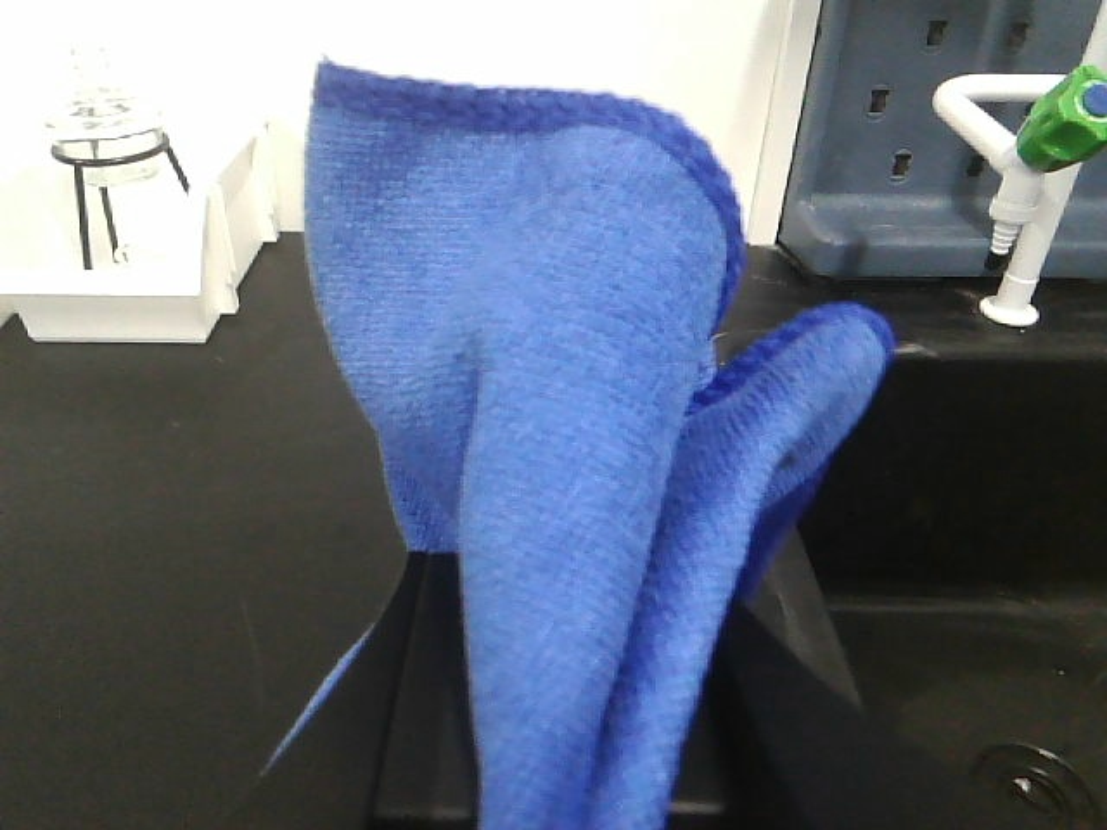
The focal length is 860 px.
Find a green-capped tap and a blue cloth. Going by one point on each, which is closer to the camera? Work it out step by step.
Green-capped tap: pixel (1038, 173), depth ≈ 47.4 cm
Blue cloth: pixel (571, 469), depth ≈ 8.7 cm
Comparison: 8.7 < 47.4
Answer: blue cloth
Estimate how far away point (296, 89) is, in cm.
73.4
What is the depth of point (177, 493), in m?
0.499
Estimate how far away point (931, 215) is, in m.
0.748
